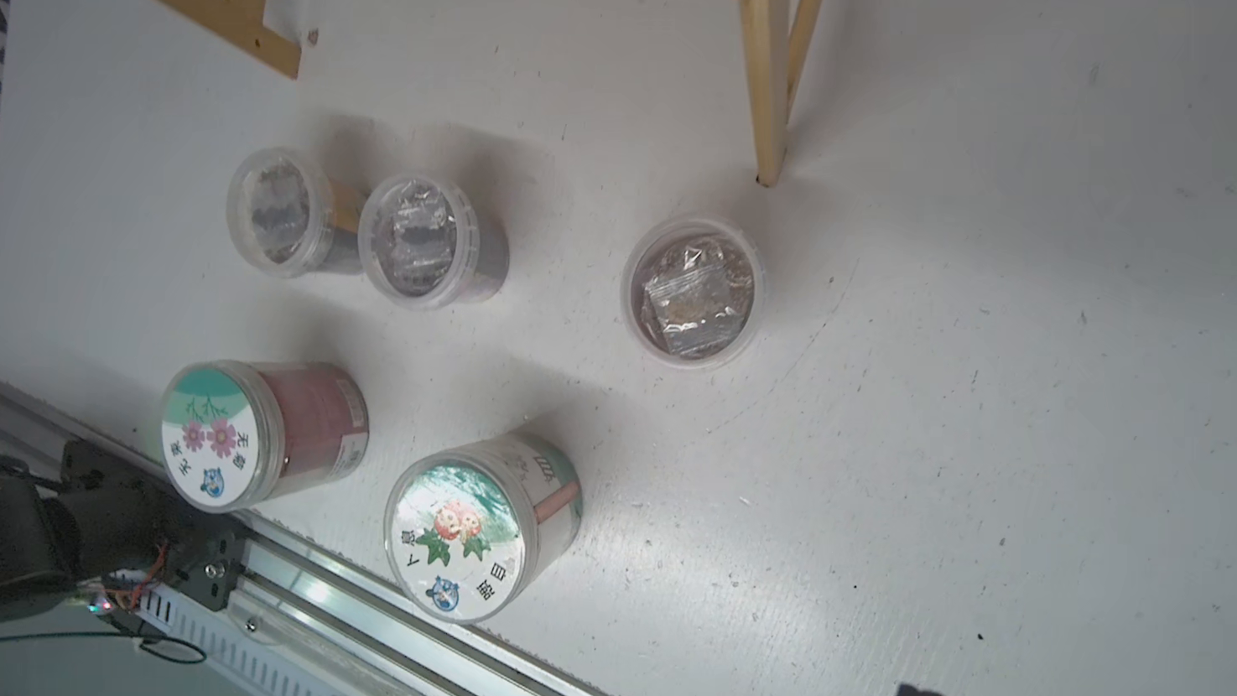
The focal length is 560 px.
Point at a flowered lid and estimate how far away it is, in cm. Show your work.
Pixel: (454, 525)
Endpoints: (428, 468), (481, 618)
Size in the image = √((481 - 428)² + (618 - 468)²) = 159 px
Physical size ≈ 7.5 cm
Distance from the camera = focal length · physical size / size in the image = 560 · 7.5 / 159 = 26.4 cm
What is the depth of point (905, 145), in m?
0.285
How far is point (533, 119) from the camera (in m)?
0.342
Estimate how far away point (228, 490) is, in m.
0.318
